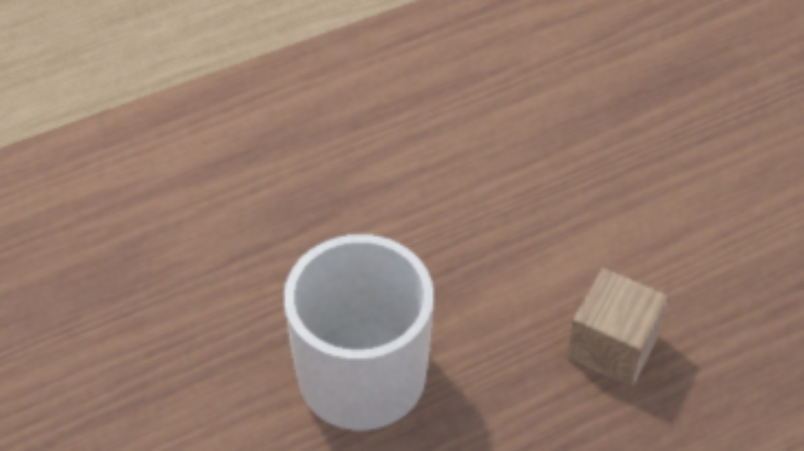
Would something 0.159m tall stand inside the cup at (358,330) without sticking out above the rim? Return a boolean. False
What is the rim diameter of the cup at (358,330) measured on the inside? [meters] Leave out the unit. 0.066
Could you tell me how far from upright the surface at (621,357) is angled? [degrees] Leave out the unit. 0
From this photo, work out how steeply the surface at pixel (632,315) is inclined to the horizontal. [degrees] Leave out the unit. 0
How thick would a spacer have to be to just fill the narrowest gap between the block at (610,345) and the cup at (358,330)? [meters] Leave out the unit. 0.076
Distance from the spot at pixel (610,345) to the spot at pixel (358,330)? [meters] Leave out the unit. 0.139
